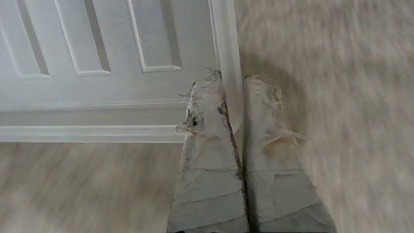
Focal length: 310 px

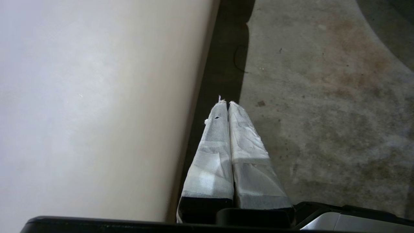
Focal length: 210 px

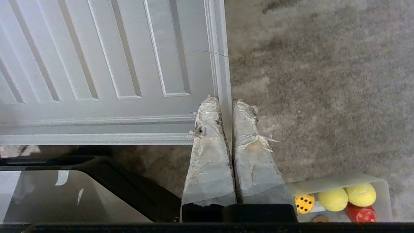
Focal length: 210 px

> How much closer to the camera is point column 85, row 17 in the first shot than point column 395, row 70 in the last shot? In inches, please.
14.5 inches
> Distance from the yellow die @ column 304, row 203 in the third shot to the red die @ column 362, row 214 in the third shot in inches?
approx. 5.8 inches
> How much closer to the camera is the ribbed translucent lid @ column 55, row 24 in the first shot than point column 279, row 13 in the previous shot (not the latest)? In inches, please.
21.7 inches
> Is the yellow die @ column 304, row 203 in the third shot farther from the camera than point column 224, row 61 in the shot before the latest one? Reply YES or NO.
NO
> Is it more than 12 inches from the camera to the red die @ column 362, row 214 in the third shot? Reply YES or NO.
YES
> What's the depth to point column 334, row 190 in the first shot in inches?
approx. 7.6 inches
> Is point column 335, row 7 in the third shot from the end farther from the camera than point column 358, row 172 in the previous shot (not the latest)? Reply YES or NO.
NO
